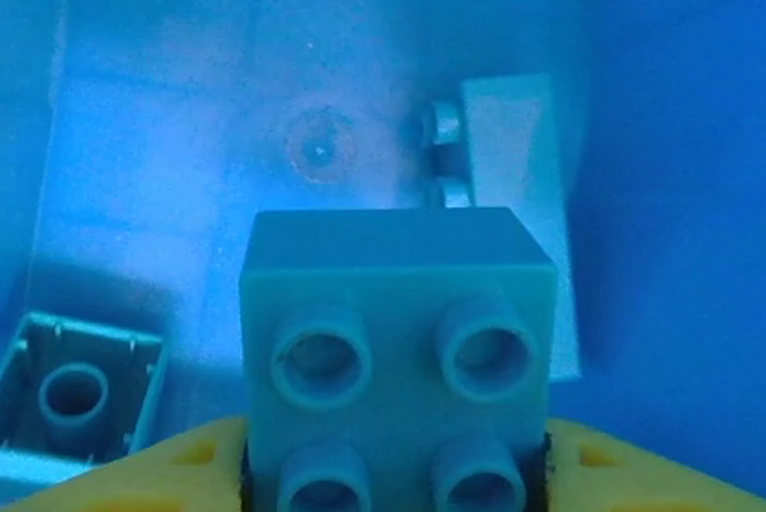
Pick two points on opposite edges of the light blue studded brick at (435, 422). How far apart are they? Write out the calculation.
True size ≈ 3.0 cm
Opposite edges: (250, 422), (543, 422)
Apparent size = 543 - 250 = 293 px
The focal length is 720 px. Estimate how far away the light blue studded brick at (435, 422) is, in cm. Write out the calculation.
Distance = focal length × true size / apparent size = 720 × 3.0 / 293 = 7.4 cm
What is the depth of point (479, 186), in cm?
14.7
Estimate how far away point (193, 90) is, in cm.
17.0
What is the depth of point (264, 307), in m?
0.07
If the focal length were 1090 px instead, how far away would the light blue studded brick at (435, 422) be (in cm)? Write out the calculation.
Distance = focal length × true size / apparent size = 1090 × 3.0 / 293 = 11.2 cm
